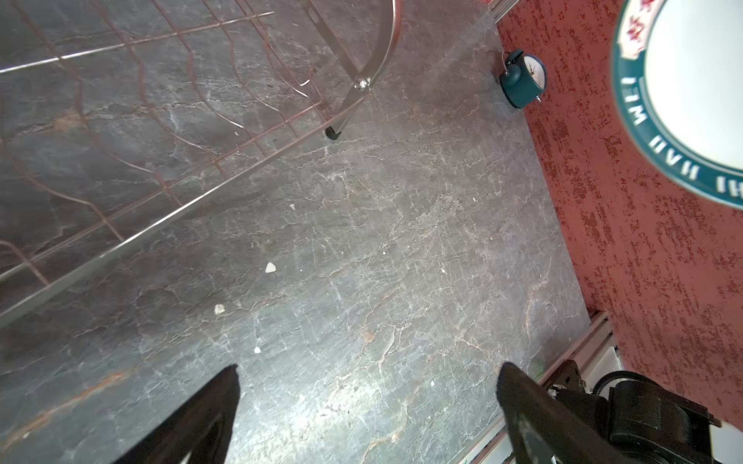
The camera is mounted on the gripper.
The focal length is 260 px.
* **the teal-banded plate seen at x=677, y=58 left or right of hand:** right
* **tool tip to the dish rack seen at x=94, y=178 (cm):** 23
* **the teal-banded plate seen at x=677, y=58 up/down offset (gripper frame) (cm; count down as positive):** -10
